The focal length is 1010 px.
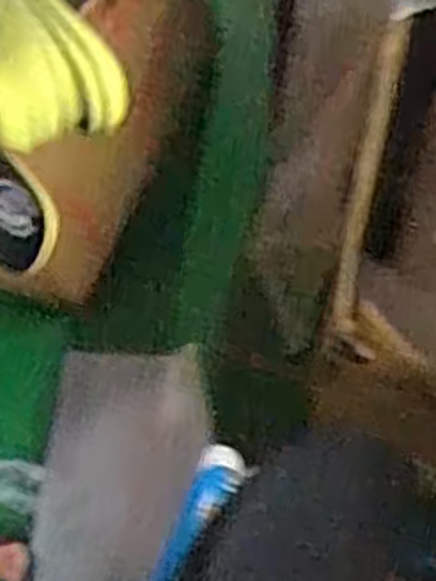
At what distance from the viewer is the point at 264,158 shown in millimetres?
1081

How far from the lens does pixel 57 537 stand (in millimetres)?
1163

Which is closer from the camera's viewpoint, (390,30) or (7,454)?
(390,30)

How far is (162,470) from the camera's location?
3.921ft

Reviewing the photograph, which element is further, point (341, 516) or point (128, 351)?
point (128, 351)

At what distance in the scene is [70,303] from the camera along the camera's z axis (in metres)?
1.24

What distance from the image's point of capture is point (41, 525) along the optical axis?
1.17m

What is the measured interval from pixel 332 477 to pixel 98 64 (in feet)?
1.09

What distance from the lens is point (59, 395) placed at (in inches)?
48.26

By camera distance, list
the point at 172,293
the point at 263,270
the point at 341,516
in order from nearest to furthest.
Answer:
the point at 341,516
the point at 263,270
the point at 172,293

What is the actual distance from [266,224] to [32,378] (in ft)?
1.17

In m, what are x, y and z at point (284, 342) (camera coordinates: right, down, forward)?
(0.071, 0.056, 1.083)

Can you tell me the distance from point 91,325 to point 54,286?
0.210ft

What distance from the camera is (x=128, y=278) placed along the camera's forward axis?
1230 mm

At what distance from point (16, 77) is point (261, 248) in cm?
42.8

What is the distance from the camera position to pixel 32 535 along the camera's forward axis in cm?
116.5

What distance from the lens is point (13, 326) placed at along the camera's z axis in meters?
1.24

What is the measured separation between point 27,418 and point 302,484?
0.57 meters

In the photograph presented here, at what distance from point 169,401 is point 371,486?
531 millimetres

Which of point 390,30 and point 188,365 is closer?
point 390,30

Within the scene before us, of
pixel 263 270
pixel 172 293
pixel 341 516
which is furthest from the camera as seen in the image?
pixel 172 293

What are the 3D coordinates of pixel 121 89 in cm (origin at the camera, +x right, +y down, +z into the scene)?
(-6.6, -13.7, 72.5)

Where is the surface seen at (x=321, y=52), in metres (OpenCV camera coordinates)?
(0.088, -0.198, 0.876)
